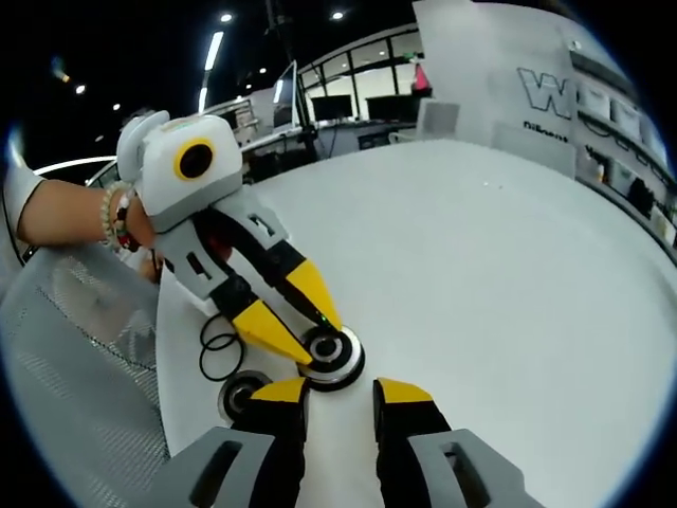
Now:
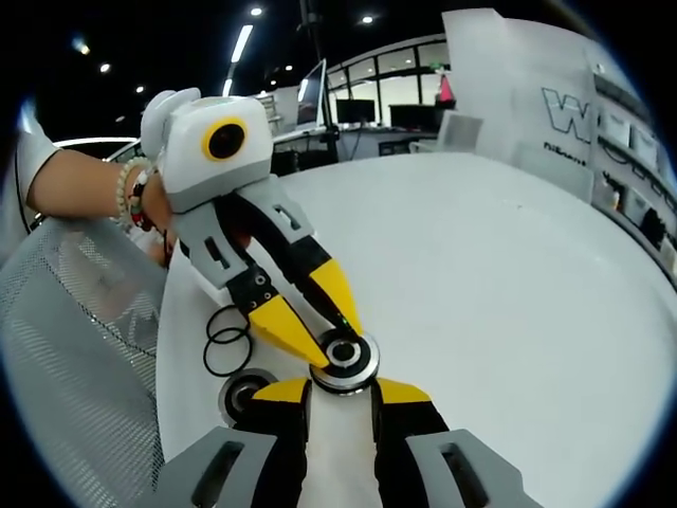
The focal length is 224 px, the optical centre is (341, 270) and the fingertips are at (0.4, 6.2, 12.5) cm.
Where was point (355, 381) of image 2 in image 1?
[340, 374]
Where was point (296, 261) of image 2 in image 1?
[274, 266]
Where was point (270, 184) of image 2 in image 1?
[243, 195]
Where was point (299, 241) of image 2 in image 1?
[275, 247]
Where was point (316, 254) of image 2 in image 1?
[291, 257]
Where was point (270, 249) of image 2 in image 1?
[249, 257]
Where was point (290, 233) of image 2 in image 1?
[265, 240]
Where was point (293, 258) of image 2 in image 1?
[271, 263]
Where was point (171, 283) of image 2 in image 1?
[164, 297]
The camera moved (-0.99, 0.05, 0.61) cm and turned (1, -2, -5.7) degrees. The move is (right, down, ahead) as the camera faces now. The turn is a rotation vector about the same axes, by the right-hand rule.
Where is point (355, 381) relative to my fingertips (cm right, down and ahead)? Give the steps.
In image 1: (340, 374)
Lens distortion: too large to triangulate
Estimated depth ≈ 11.2 cm
Right of the camera ≈ 0.8 cm
Down from the camera ≈ 6.1 cm
Offset = (right, down, depth) - fingertips = (0.8, 6.1, 11.2) - (0.4, 6.2, 12.5) = (0.4, -0.1, -1.3) cm
Between the fingers? yes
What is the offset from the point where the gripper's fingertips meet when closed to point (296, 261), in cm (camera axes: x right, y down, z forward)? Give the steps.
In image 1: (274, 266)
Lens distortion: too large to triangulate
Estimated depth ≈ 13.1 cm
Right of the camera = (x - centre x) * depth / focal length = (296 - 341) * 13.1 / 224 = -2.6 cm
Down from the camera = (y - centre y) * depth / focal length = (261 - 270) * 13.1 / 224 = -0.5 cm
Offset = (right, down, depth) - fingertips = (-2.6, -0.5, 13.1) - (0.4, 6.2, 12.5) = (-3.0, -6.7, 0.6) cm
Between the fingers? no
